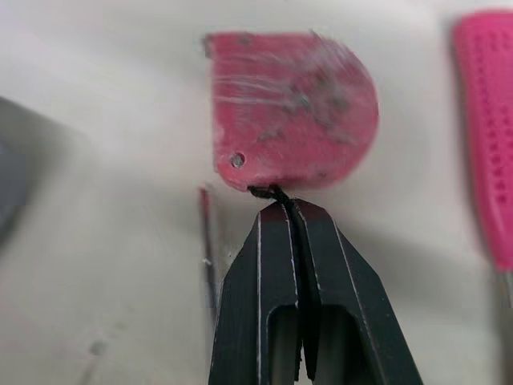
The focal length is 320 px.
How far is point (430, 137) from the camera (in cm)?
11.8
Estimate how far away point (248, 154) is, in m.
0.093
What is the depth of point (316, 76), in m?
0.099
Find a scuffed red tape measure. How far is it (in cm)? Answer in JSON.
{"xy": [294, 100], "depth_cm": 9.7}
